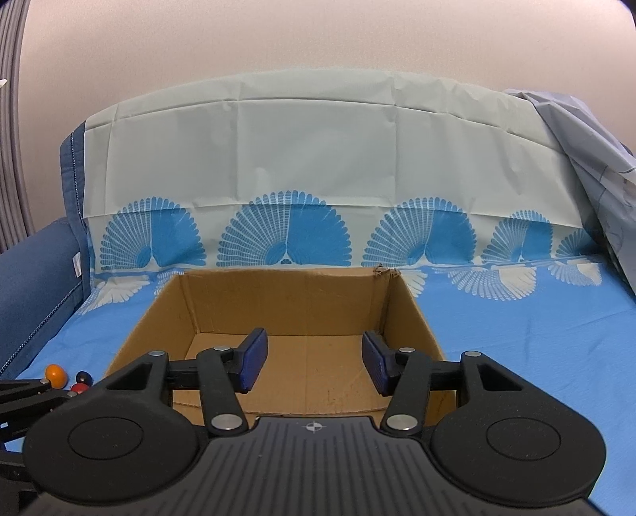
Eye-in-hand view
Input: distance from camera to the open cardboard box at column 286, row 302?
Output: 15.1 inches
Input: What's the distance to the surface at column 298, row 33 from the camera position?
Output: 23.0 inches
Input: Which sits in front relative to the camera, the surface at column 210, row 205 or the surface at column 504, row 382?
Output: the surface at column 504, row 382
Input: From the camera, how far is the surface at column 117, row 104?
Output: 20.1 inches
